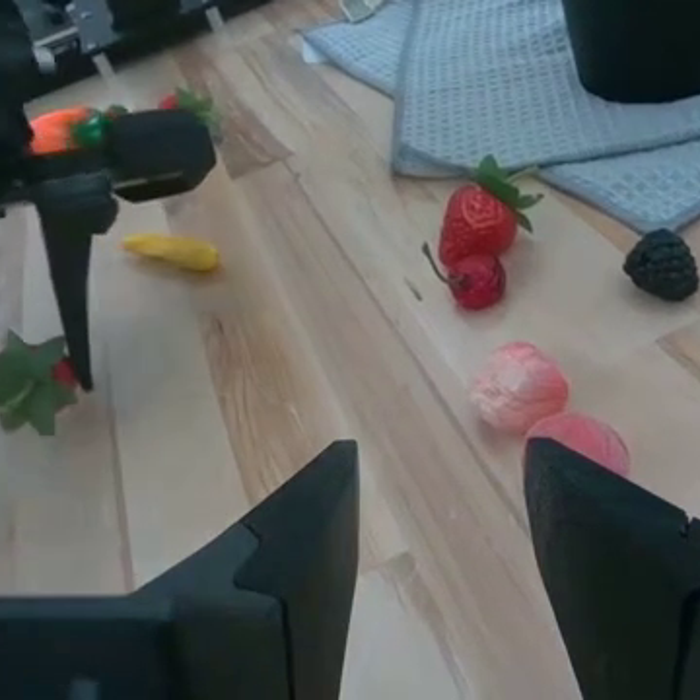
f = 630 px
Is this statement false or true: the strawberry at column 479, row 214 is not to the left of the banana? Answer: true
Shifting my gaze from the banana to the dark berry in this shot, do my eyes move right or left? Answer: right
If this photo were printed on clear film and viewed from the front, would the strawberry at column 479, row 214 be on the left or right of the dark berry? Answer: left
